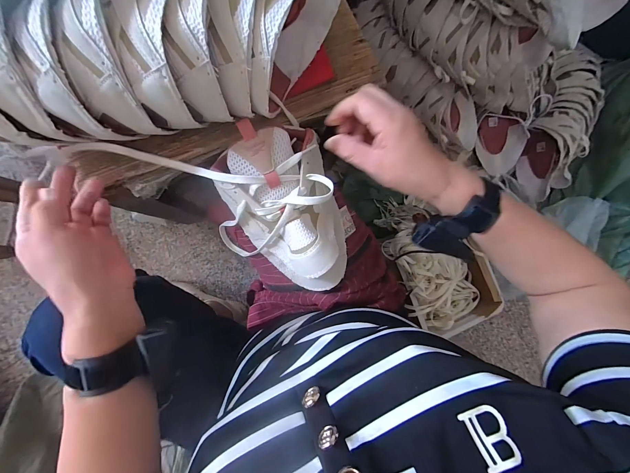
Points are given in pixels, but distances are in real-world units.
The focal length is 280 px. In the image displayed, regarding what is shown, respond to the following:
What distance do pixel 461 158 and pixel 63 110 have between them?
89.4 cm

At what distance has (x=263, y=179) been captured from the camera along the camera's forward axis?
12.64 inches

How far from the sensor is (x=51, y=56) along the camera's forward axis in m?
0.215

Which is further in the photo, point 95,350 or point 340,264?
point 340,264

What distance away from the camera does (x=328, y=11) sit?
35.5 centimetres

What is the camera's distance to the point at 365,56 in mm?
390

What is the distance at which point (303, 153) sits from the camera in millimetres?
326

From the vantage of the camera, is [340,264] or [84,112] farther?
[340,264]

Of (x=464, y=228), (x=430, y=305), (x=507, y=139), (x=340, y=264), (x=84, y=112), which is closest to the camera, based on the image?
(x=84, y=112)

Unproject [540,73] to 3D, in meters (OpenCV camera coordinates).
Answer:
(0.643, -0.464, 0.785)

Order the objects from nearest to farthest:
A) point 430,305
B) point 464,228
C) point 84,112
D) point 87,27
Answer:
point 87,27 < point 84,112 < point 464,228 < point 430,305

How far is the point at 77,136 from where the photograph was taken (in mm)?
286

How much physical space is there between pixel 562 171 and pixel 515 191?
0.123 metres

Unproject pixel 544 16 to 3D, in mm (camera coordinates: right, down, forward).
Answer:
(345, -331, 415)

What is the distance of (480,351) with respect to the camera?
3.005 ft

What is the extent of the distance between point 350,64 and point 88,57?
0.307m

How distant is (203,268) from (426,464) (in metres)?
0.744

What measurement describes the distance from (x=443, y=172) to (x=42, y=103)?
1.223 feet

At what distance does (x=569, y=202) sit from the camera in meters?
0.792

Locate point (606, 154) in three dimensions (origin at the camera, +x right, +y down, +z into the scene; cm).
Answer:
(91.6, -25.7, 86.6)

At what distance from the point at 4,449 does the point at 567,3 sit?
4.644ft

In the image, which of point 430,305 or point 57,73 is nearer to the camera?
point 57,73

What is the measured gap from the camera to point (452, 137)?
69.9cm
